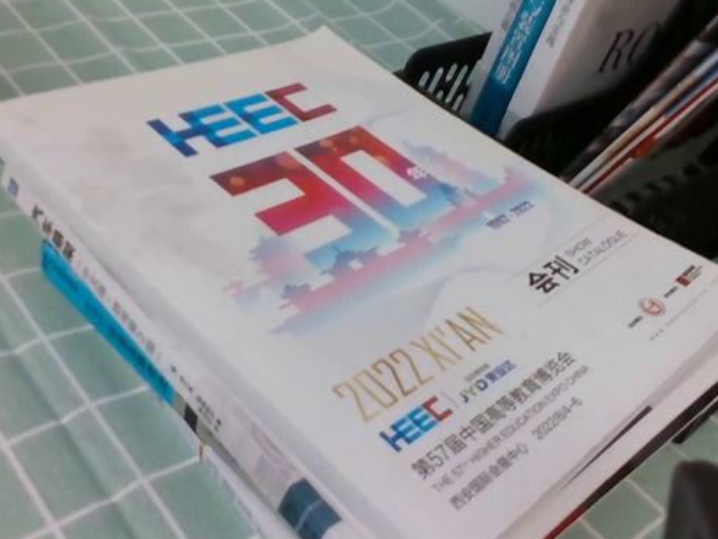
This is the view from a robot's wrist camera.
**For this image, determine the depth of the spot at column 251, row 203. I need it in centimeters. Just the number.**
38.7

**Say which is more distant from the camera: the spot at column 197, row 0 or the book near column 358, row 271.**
spot at column 197, row 0

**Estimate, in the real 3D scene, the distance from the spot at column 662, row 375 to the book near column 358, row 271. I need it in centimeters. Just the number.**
12.6

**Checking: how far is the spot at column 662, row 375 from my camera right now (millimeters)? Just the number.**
335

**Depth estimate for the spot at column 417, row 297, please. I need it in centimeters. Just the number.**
35.2

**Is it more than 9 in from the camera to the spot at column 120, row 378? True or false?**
true

